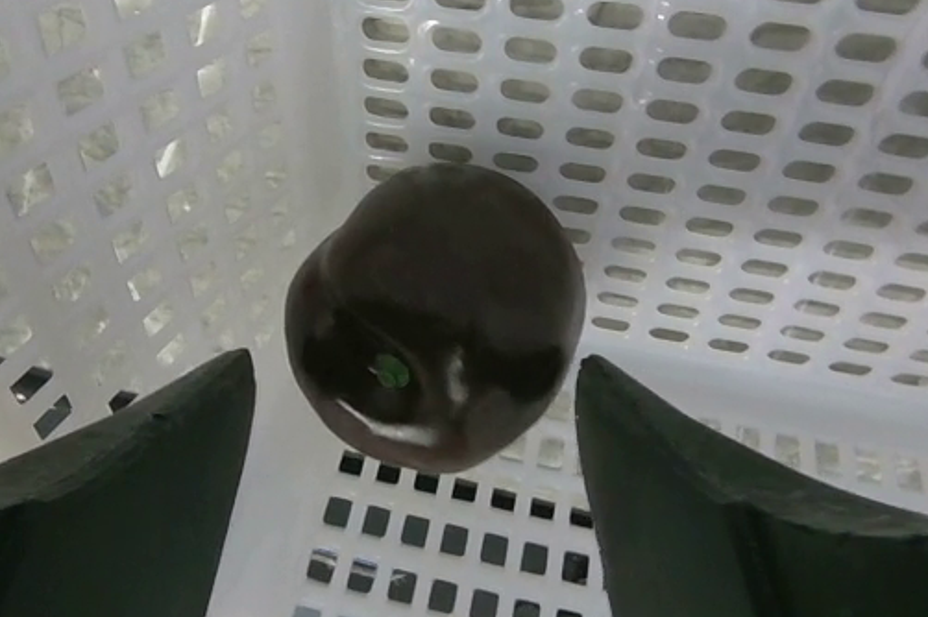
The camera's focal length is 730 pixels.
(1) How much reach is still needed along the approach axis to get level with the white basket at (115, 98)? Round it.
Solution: 2 cm.
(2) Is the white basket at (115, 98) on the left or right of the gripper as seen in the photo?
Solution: Left.
